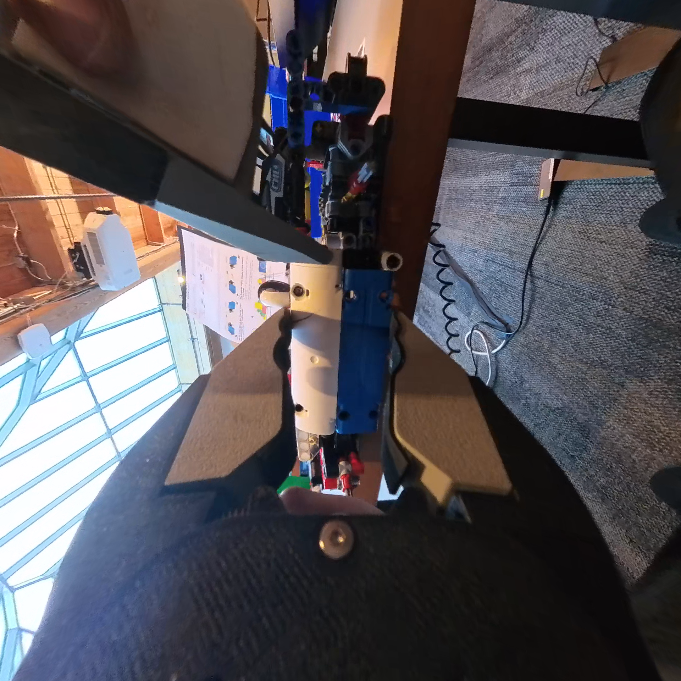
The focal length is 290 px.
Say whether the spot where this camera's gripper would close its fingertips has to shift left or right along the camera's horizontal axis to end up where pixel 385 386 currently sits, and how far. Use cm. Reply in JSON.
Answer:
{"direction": "right", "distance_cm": 2.4}

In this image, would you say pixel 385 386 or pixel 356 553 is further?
pixel 385 386

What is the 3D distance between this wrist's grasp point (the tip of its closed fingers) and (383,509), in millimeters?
238

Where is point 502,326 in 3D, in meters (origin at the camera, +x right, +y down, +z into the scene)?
(0.584, -0.051, 1.032)

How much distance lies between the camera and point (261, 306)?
0.81 m

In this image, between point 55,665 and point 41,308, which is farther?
point 41,308

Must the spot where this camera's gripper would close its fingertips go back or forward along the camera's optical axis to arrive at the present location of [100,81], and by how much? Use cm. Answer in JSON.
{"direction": "back", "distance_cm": 8.2}

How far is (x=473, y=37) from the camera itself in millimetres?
1155

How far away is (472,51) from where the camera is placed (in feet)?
3.81

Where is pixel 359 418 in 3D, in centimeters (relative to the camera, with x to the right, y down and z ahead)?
(1.0, 4.1, 15.2)

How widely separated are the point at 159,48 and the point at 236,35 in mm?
20

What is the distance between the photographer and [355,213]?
13.2 cm

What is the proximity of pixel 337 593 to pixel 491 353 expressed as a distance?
118.6cm

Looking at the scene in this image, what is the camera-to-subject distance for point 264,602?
0.04 meters

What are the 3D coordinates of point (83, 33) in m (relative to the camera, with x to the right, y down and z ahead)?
(-0.060, -0.071, 0.066)

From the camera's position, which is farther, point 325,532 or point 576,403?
point 576,403

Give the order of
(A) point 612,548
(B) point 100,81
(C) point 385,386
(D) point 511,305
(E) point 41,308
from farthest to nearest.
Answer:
(E) point 41,308
(D) point 511,305
(A) point 612,548
(C) point 385,386
(B) point 100,81

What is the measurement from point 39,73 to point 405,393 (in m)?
0.12

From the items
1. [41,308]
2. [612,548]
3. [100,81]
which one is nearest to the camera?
[100,81]

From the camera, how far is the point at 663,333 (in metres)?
0.57

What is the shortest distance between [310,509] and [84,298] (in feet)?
12.81

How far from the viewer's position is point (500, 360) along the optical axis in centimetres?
104.1

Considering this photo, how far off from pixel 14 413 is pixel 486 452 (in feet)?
24.03

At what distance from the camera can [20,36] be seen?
6.4 cm

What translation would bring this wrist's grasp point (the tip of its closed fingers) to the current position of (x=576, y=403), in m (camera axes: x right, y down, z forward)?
(0.622, 0.180, 0.600)

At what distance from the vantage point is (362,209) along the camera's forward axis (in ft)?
0.43
